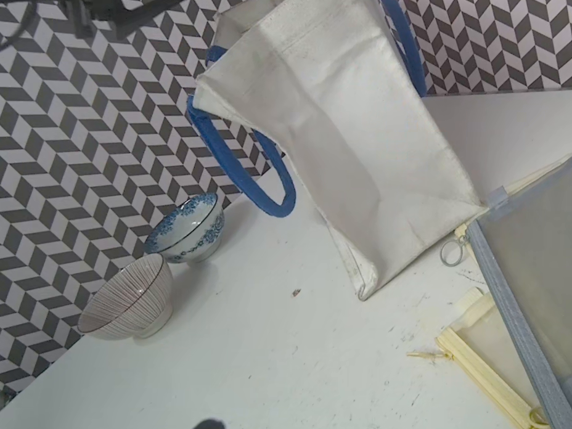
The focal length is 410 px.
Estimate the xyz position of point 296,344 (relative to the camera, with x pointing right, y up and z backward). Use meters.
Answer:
(0.014, -0.114, -0.394)

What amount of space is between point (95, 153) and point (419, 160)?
0.507m

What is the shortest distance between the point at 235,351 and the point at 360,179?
209 mm

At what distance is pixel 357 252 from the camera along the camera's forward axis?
1.195 ft

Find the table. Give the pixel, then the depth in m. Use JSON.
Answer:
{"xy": [270, 392], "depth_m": 0.371}

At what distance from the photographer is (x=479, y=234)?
325 mm

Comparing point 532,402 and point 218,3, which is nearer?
point 532,402

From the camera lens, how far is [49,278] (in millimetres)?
682

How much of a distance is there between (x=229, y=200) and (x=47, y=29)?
13.18 inches

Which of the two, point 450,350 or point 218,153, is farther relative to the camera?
point 218,153

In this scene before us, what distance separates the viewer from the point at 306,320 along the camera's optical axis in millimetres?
410

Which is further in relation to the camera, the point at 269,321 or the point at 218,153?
the point at 269,321

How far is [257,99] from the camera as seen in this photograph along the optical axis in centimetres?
31.2

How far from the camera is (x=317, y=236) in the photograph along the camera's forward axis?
510mm

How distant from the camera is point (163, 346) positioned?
51.9 cm

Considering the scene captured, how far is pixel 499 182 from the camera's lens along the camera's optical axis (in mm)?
388

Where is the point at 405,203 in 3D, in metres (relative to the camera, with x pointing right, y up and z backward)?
(0.114, 0.009, -0.369)

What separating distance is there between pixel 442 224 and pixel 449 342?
114mm
